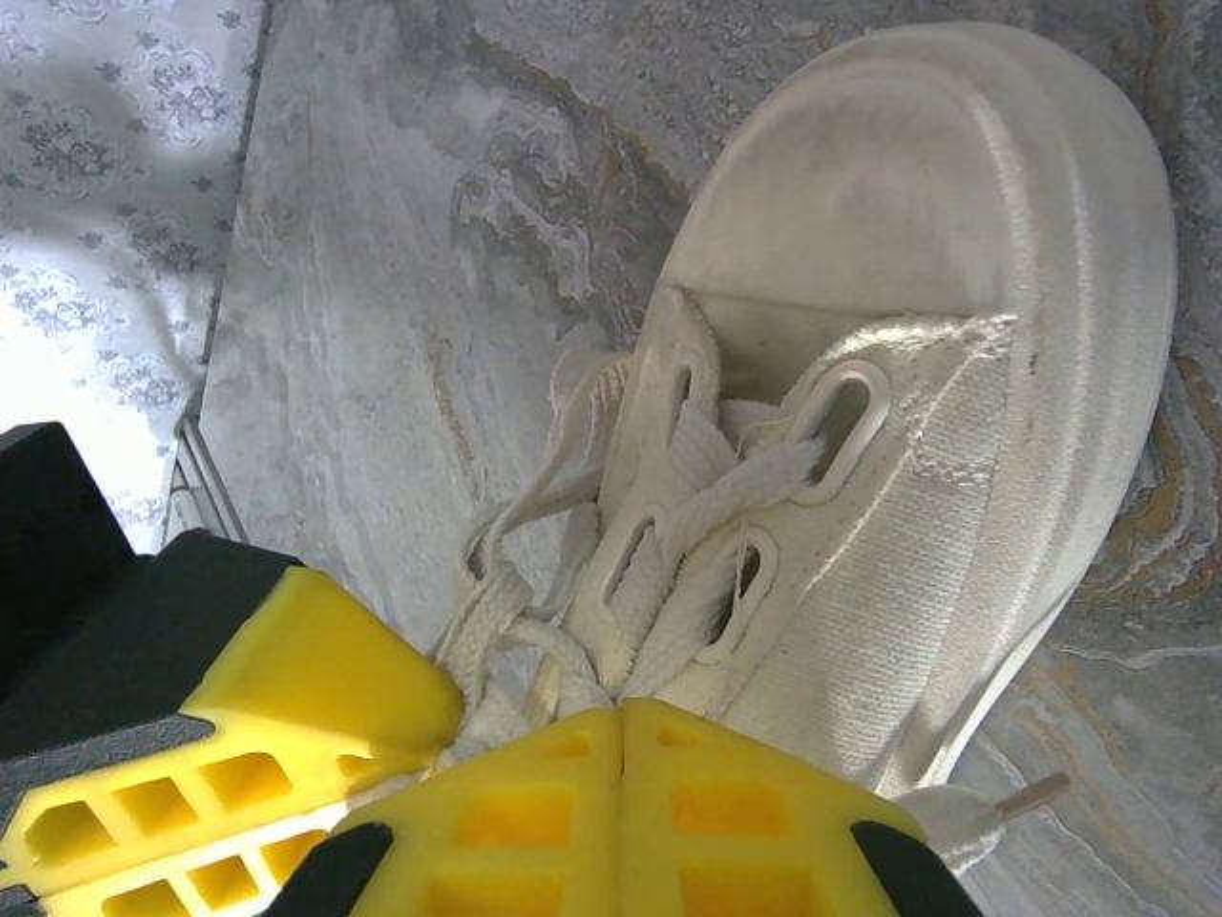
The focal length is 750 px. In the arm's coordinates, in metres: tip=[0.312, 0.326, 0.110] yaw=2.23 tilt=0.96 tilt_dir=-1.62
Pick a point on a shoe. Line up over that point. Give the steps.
Shoe: at (850, 491)
Where the gripper would land: (786, 699)
Offset right in the image ≈ 0.013 m
Offset up in the image ≈ 0.032 m
Image right, in the arm's axes = (cos(yaw), sin(yaw)) = (cos(2.23), sin(2.23)) = (-0.612, 0.790)
Image up, in the arm's axes = (-sin(yaw), cos(yaw)) = (-0.790, -0.612)
Move = offset right × image right + offset up × image up = 0.013 × (-0.612, 0.790) + 0.032 × (-0.790, -0.612) = (-0.033, -0.009) m
Target = tip + move = (0.312, 0.326) + (-0.033, -0.009) = (0.279, 0.317) m
Distance to move = √((-0.033)² + (-0.009)²) = 0.034 m
Lined up to begin with (within 0.02 m)? 0.034 ≥ 0.02, so no
